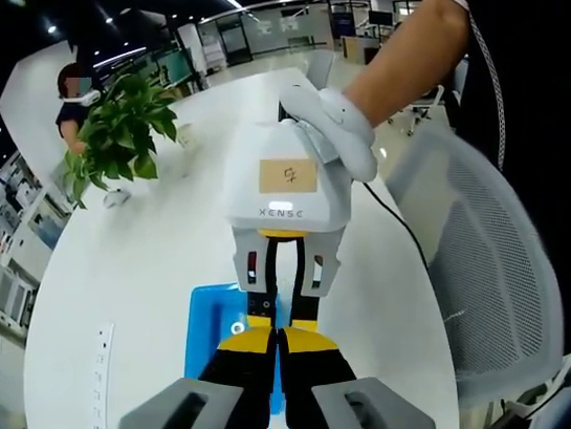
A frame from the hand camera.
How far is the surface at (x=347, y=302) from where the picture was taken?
about 28.2 cm
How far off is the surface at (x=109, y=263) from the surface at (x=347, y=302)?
about 53.8 cm
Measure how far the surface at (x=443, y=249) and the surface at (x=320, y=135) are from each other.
about 34.3 cm
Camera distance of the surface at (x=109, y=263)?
about 41.1 cm
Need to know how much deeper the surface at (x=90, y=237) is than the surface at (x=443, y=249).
about 19.6 cm
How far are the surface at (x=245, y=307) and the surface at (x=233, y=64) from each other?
about 684.3 cm
